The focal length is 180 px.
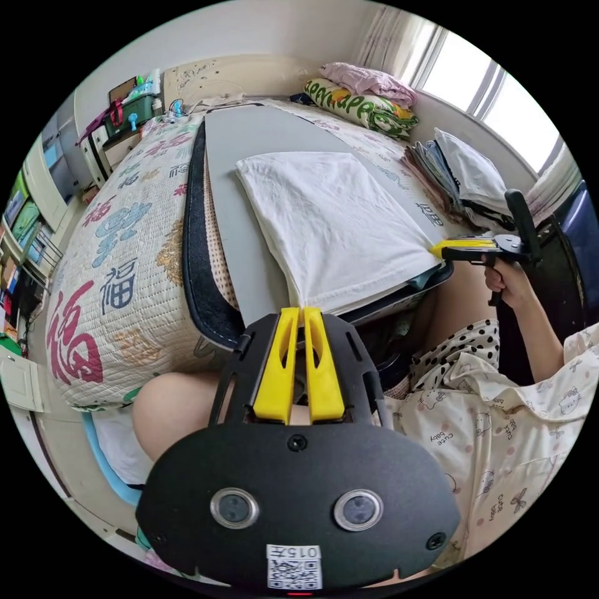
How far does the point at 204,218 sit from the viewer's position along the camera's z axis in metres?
0.382

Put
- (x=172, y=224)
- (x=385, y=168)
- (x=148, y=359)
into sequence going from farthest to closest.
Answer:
(x=385, y=168) → (x=172, y=224) → (x=148, y=359)

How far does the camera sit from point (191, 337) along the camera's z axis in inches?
13.90

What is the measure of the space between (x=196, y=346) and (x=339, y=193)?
22.87 inches

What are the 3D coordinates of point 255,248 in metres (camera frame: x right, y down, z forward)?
(-0.099, -0.126, 0.360)

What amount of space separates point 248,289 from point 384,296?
0.289 meters

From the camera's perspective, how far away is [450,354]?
483mm

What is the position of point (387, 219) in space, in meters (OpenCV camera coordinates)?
(0.254, -0.256, 0.449)

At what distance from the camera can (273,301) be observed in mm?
323

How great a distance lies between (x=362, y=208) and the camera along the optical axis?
0.447 meters

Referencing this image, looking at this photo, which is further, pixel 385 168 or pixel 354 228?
pixel 385 168

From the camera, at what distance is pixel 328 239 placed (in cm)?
38.6

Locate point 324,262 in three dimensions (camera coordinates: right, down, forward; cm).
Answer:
(4.8, -9.2, 36.3)

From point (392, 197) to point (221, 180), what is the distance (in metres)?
0.600

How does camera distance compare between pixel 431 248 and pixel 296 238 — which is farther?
pixel 431 248

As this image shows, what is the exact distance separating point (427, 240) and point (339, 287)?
1.227 ft

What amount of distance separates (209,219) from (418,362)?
0.862 m

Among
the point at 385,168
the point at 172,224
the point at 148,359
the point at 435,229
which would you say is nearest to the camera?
the point at 148,359

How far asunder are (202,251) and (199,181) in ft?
1.099

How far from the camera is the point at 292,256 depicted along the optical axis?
0.358 m

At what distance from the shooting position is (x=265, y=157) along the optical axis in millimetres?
446

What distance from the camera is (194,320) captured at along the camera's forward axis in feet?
0.961
